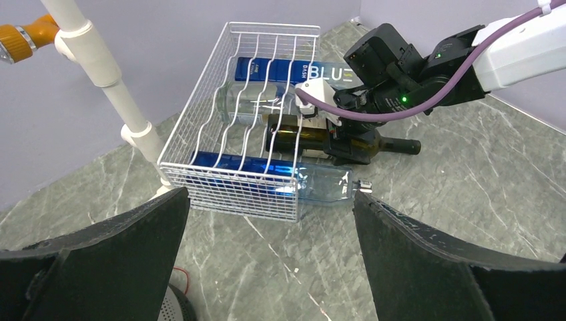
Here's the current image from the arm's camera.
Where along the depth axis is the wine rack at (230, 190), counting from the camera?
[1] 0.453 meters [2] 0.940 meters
1

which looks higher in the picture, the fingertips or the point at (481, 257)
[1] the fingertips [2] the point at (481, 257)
1

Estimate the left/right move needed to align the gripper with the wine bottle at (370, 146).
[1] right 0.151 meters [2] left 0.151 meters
1

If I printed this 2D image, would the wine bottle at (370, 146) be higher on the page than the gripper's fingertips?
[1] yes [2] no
1

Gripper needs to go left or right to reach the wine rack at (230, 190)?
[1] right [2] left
2

